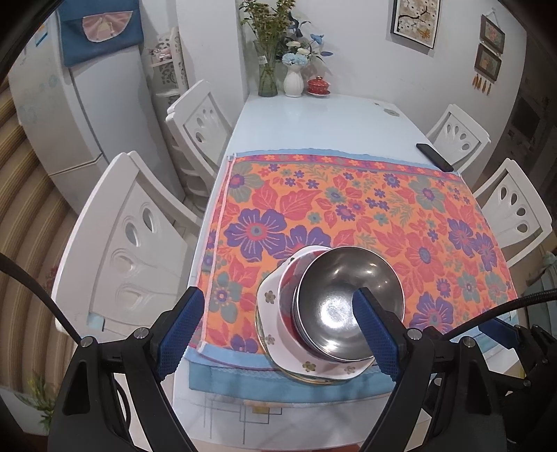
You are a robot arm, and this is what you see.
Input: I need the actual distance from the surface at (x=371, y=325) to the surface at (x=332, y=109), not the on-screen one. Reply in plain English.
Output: 0.897 metres
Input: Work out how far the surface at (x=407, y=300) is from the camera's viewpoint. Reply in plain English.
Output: Estimated at 0.303 metres.
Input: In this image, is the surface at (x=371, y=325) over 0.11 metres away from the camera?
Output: no
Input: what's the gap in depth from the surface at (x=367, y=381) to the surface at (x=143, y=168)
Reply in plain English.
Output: About 0.139 metres.
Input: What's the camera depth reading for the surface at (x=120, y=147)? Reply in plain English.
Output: Around 0.738 metres.
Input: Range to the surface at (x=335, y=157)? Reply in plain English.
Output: 0.534 metres from the camera.
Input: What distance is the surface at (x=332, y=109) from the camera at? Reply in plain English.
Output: About 0.766 metres from the camera.
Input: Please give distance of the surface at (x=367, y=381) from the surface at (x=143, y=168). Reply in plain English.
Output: About 0.563 metres apart.
